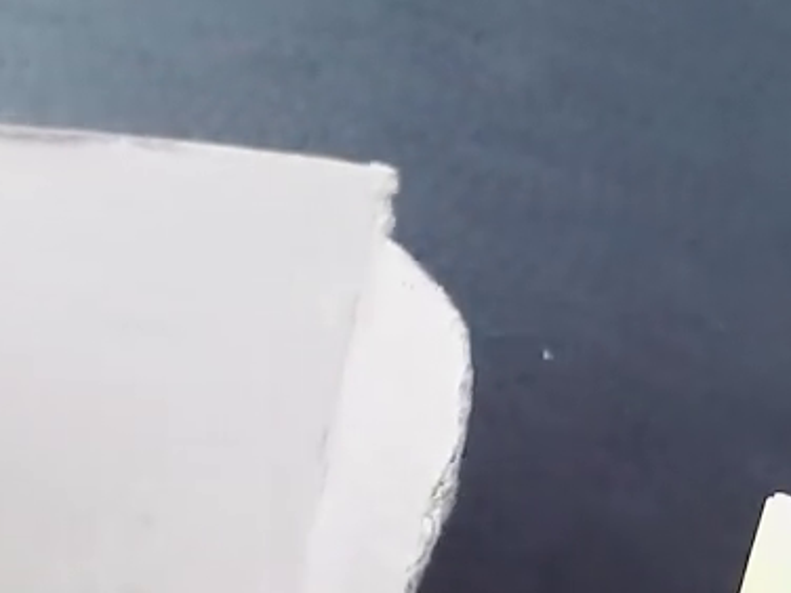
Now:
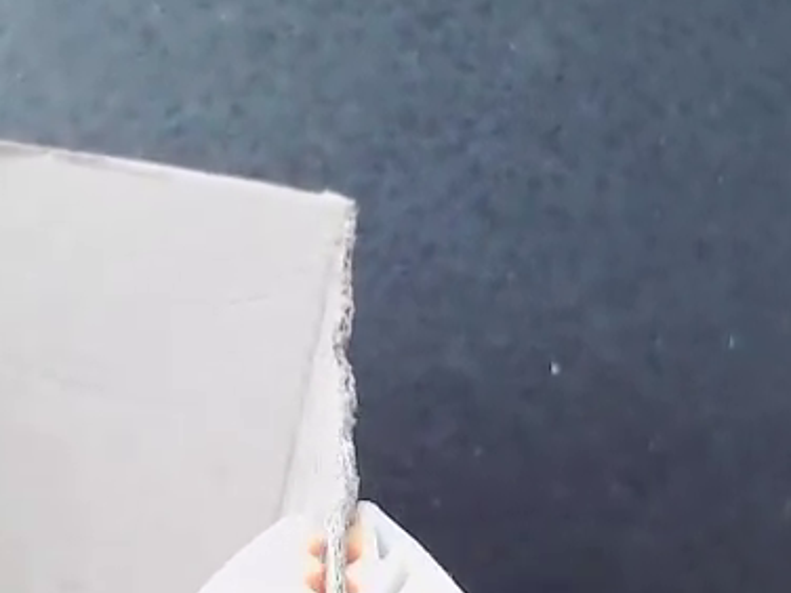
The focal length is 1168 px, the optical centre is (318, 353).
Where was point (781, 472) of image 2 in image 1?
[765, 443]
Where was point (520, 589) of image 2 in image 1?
[520, 559]
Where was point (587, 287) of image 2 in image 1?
[578, 279]
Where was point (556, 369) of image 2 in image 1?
[548, 354]
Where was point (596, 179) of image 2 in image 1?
[585, 183]
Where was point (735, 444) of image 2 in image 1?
[720, 419]
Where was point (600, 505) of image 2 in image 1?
[594, 478]
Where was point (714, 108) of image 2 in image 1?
[693, 117]
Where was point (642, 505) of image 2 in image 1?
[634, 478]
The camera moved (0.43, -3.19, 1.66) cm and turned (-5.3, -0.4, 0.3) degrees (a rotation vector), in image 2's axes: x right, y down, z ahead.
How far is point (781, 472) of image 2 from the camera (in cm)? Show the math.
In image 1: (765, 443)
Lens distortion: too large to triangulate
Estimated depth: about 25.9 cm
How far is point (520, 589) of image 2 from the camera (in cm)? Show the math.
In image 1: (520, 559)
Lens distortion: too large to triangulate
Estimated depth: about 27.0 cm
